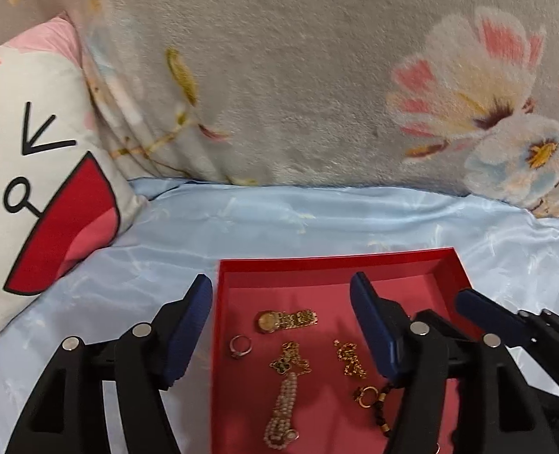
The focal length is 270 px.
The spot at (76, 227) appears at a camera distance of 9 in.
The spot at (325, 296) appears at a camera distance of 10 in.
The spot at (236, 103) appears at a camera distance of 10 in.
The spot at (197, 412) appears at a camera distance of 7 in.
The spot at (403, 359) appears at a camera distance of 3 in.
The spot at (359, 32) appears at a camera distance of 7 in.
